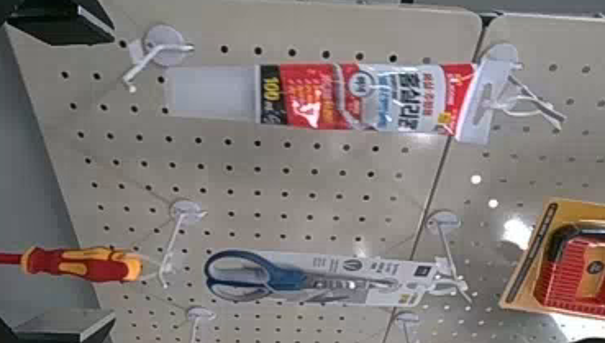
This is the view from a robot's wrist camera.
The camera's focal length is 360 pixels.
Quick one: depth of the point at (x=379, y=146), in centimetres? 35 centimeters.
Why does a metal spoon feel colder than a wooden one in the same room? Metal conducts heat away from your hand faster than wood does.
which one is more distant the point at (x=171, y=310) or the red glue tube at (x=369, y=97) The point at (x=171, y=310).
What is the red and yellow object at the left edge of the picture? A screwdriver
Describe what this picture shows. A pegboard display with hooks holds a red and white tube, blue-handled scissors and other hardware items, seen at a sideways angle.
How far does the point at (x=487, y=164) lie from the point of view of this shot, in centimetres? 37 centimeters.
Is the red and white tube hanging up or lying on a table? Hanging up
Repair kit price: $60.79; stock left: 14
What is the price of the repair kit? $60.79
